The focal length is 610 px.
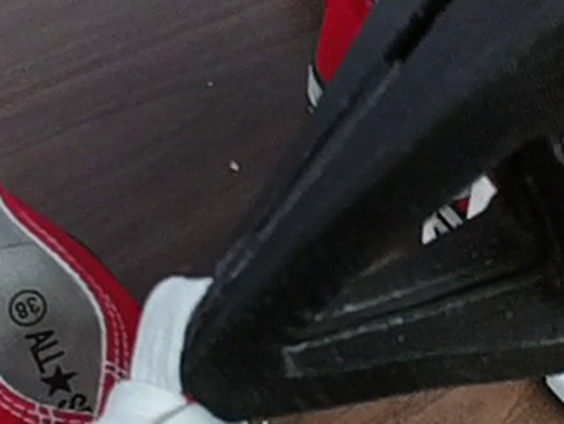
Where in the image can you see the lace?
[157,417]

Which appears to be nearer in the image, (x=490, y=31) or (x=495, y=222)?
(x=490, y=31)

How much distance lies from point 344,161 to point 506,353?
1.47 inches

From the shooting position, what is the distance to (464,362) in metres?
0.085

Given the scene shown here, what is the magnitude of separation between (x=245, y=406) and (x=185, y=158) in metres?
0.186

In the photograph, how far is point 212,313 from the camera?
0.083 m

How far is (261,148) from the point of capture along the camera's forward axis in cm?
27.0

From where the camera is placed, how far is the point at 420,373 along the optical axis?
0.086m

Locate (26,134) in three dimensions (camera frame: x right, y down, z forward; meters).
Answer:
(-0.118, -0.034, 0.266)

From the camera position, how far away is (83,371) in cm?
18.4

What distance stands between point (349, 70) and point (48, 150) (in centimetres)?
20.8

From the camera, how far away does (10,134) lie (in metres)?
0.265

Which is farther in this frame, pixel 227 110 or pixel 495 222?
pixel 227 110

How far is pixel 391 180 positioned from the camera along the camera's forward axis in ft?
0.220

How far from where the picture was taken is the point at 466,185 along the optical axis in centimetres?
6.6

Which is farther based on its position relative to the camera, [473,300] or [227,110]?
[227,110]

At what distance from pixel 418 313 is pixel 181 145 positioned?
0.193 meters

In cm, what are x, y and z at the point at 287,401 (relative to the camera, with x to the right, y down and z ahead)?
(0.1, 2.8, 8.9)
